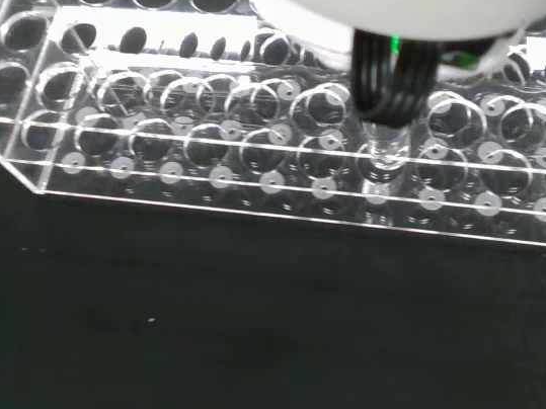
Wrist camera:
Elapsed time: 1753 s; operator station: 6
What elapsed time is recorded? 1753 seconds
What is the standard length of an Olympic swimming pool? 50 metres
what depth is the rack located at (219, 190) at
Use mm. 285
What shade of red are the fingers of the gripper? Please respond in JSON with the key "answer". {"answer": "The fingers of the gripper are not red; they are black."}
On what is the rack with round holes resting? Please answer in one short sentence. The rack is resting on a dark, flat surface.
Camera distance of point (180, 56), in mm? 305
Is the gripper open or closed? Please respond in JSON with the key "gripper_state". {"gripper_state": "closed"}
